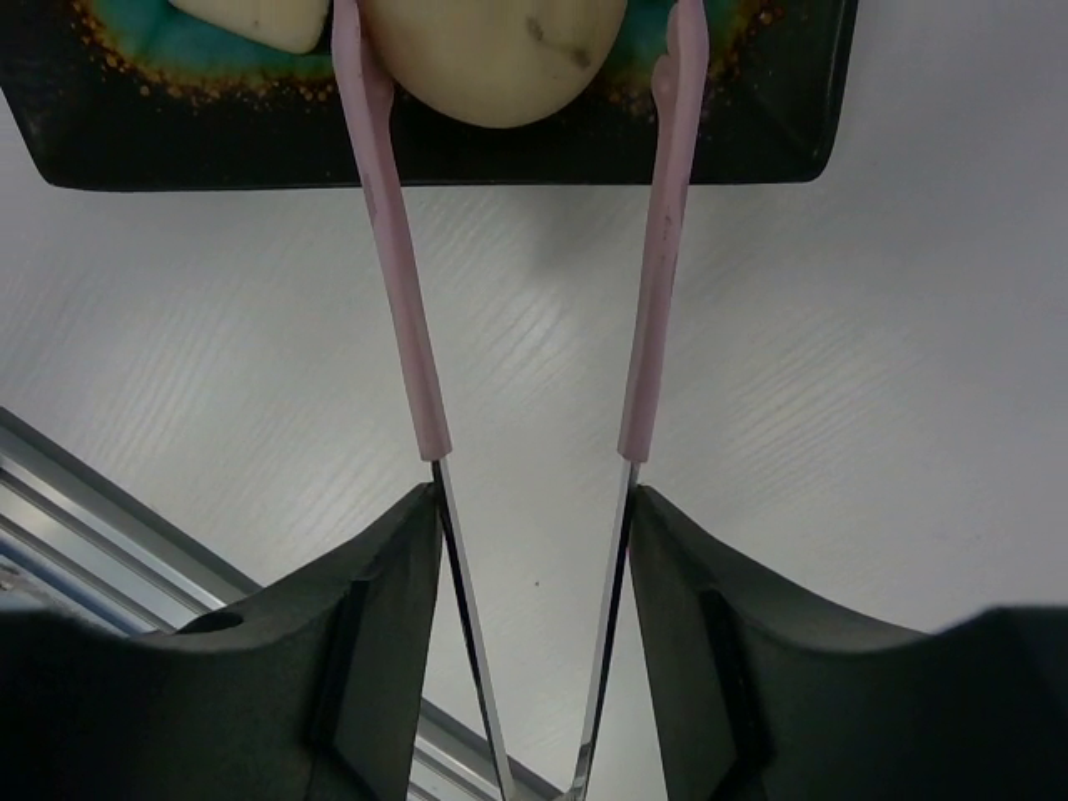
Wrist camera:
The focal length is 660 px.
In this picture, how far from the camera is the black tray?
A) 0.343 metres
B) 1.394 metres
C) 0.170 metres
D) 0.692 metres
C) 0.170 metres
